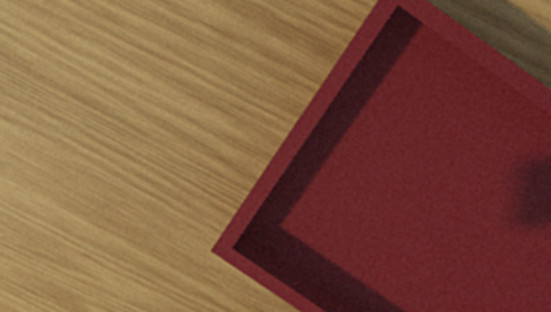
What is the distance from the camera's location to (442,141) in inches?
9.52

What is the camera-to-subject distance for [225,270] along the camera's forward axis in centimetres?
27.6

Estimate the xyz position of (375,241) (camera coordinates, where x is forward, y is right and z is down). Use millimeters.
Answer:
(256, 39, 34)

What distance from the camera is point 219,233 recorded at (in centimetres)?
27.2

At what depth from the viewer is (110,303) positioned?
11.45 inches

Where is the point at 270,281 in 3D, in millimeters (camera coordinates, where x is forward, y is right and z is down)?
(250, -2, 48)

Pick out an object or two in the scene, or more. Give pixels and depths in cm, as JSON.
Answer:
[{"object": "tray", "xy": [486, 236], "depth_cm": 24.7}]

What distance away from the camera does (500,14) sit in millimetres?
231

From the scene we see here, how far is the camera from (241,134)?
0.260 metres

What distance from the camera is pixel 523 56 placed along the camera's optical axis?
23.2cm

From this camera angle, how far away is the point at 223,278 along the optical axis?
0.908 feet
